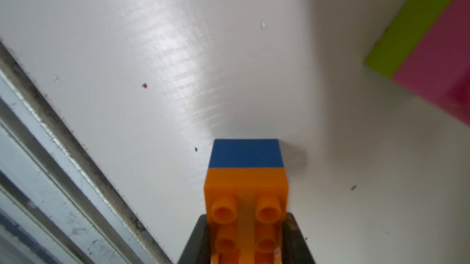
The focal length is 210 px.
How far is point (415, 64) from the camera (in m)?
0.07
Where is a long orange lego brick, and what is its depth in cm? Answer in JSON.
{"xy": [247, 234], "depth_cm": 8.7}
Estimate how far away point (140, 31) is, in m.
0.08
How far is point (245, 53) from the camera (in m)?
0.09
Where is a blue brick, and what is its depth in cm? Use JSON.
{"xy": [247, 153], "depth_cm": 9.7}
